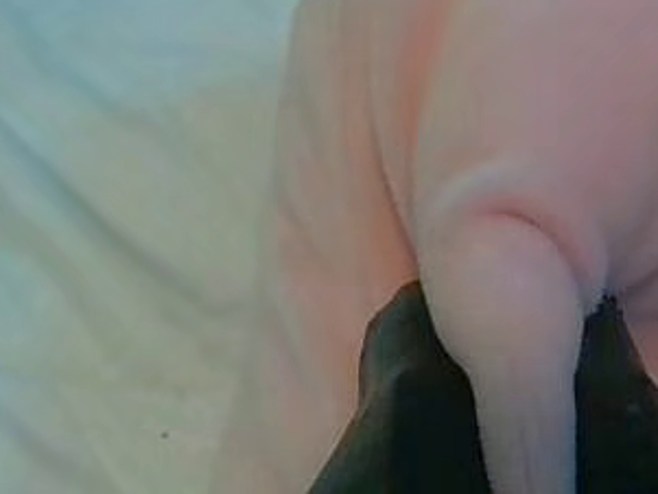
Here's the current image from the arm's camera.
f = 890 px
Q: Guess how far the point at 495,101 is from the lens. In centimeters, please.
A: 7.6 centimeters
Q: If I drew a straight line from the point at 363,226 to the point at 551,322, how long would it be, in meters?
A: 0.068 meters
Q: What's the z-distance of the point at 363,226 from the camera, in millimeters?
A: 133 millimeters
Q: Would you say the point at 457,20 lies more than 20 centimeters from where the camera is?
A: No
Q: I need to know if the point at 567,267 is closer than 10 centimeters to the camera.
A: Yes
